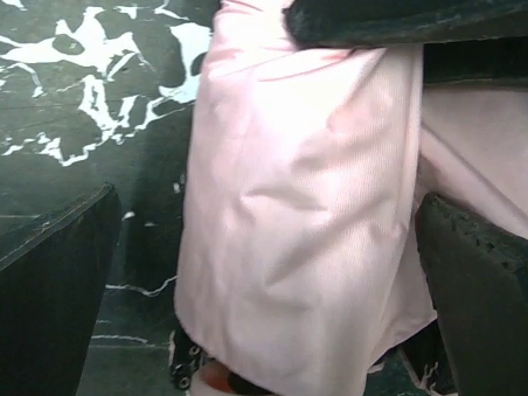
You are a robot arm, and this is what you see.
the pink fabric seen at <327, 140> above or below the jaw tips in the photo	Above
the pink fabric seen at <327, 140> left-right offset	Right: 0.6 in
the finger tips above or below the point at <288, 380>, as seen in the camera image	Above
